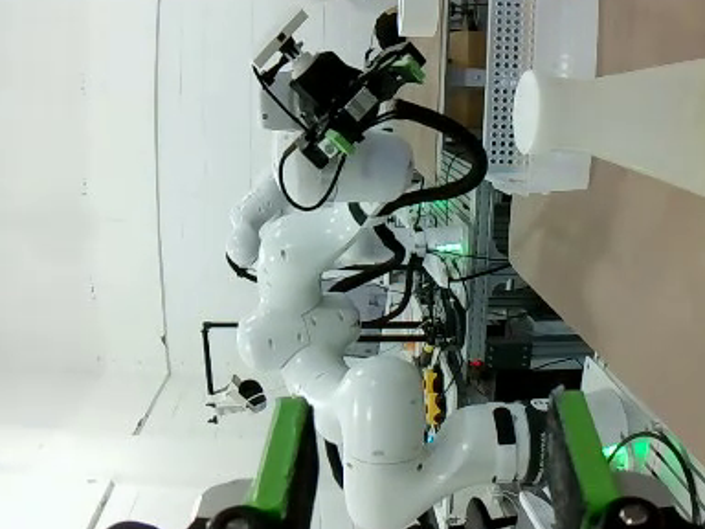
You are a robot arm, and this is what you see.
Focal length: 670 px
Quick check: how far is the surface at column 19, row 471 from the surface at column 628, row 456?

~383 cm

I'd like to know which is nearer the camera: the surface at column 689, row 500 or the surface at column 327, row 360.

The surface at column 689, row 500

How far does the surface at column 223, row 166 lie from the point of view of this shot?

~479 cm

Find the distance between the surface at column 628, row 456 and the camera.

~82 cm

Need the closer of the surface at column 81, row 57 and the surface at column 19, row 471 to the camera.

The surface at column 19, row 471

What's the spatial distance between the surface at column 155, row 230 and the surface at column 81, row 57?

~140 cm

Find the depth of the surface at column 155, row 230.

~483 cm

